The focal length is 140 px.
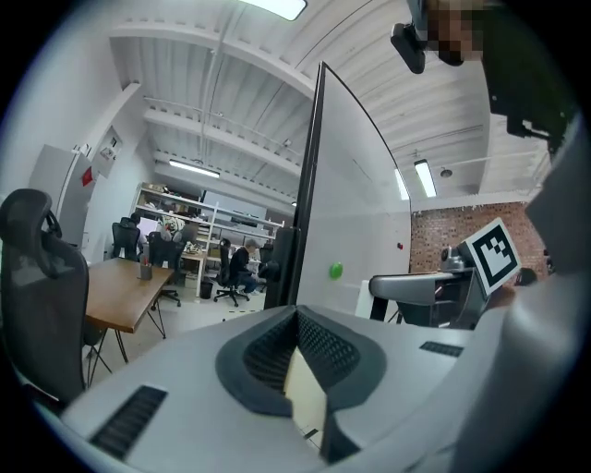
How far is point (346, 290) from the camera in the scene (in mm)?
279

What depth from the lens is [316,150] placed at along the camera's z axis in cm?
22.1

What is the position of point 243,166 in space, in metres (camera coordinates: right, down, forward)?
(-1.331, -1.730, 3.201)

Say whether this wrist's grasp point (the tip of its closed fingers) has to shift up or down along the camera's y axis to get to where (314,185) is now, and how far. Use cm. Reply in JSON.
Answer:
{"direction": "up", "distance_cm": 13.3}

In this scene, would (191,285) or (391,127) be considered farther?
(191,285)

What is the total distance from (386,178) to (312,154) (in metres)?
0.463

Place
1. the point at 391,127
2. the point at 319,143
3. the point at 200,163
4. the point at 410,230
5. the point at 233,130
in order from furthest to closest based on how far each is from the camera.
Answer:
the point at 200,163 → the point at 233,130 → the point at 391,127 → the point at 410,230 → the point at 319,143

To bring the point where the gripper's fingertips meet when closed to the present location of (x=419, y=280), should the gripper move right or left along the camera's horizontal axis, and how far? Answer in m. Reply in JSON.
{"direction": "right", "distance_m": 0.116}

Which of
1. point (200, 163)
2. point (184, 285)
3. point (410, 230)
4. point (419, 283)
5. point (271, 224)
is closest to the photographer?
point (419, 283)

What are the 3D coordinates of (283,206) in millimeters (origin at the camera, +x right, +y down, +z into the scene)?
(-422, -1005, 4831)

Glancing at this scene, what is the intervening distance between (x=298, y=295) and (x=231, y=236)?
4.498 meters

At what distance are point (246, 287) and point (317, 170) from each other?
9.199 feet

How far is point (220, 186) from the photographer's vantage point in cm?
367.7

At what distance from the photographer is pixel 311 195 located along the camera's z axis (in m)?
0.211

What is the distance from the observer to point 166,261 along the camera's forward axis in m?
1.467

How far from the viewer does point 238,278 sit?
2407mm

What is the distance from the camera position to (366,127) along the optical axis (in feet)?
1.330

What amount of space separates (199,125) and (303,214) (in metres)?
2.899

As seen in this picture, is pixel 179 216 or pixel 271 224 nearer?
pixel 179 216

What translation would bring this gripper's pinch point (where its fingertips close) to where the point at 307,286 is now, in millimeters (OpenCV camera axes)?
(10, 26, 95)

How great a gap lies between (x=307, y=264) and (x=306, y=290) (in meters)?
0.040

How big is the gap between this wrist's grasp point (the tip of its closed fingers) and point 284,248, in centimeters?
7.3

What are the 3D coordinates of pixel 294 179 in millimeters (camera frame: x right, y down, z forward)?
(-49, -1481, 3576)

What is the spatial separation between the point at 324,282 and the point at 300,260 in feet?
0.241

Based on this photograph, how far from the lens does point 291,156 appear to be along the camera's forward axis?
2.620 meters

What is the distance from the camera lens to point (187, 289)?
222.9 cm
